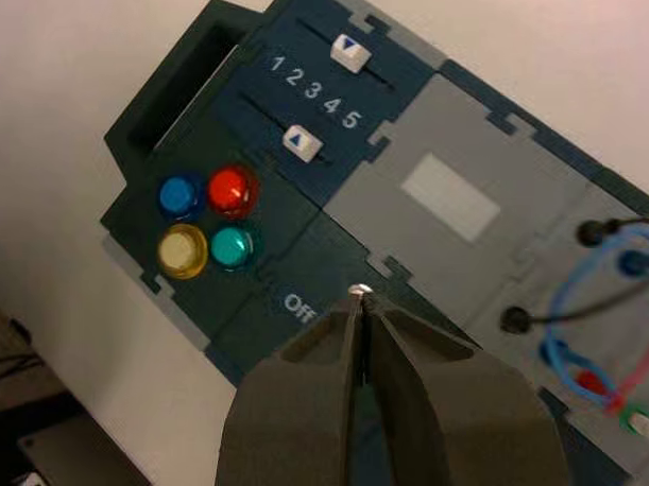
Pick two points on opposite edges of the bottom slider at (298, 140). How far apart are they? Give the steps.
Real size ≈ 2.0 cm
Edge pixels: (287, 131), (316, 154)
Size in the image = sqrt((316 - 287)^2 + (154 - 131)^2) = 37 px
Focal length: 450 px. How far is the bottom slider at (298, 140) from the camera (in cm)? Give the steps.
Distance = focal length * real size / size in the image = 450 * 2.0 / 37 = 24.3 cm
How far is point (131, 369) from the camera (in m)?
0.361
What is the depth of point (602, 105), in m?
0.302
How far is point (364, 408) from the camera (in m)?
0.235
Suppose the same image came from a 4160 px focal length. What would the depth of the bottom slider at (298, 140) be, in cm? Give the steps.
Distance = focal length * real size / size in the image = 4160 * 2.0 / 37 = 224.9 cm
